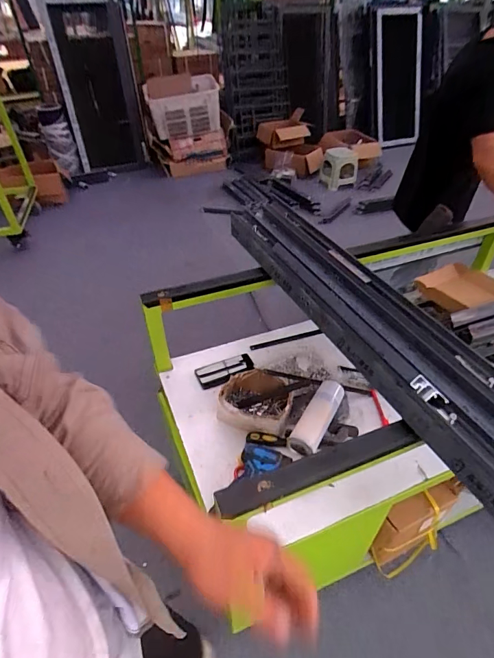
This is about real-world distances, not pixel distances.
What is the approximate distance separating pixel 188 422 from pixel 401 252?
80.0 centimetres

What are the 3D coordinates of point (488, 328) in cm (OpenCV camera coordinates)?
(60.2, 0.1, 96.2)

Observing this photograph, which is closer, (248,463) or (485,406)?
(485,406)

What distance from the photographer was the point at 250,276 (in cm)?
104.4

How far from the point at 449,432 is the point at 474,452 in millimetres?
44

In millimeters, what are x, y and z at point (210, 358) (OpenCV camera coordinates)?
(-105, 87, 1126)

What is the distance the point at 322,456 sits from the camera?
24.49 inches

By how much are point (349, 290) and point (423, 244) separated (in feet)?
1.386

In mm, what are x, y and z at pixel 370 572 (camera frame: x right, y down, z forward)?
(425, 836, 1276)

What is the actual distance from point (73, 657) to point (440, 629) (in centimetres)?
137.2

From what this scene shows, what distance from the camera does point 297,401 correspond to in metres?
0.996

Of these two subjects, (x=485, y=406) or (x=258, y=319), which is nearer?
(x=485, y=406)

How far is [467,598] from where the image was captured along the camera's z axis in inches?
47.45

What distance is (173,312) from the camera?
2.354 meters

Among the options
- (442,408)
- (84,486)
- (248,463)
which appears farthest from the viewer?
(248,463)

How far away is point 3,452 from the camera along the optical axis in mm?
218

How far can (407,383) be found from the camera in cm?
65.4

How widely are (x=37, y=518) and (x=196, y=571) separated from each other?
153 mm

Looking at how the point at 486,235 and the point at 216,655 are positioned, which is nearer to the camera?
the point at 216,655

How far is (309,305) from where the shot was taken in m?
0.886

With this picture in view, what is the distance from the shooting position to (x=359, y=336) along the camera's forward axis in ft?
2.544

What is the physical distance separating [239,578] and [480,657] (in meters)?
1.316

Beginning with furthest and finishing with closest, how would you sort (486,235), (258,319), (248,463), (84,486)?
(258,319) → (486,235) → (248,463) → (84,486)
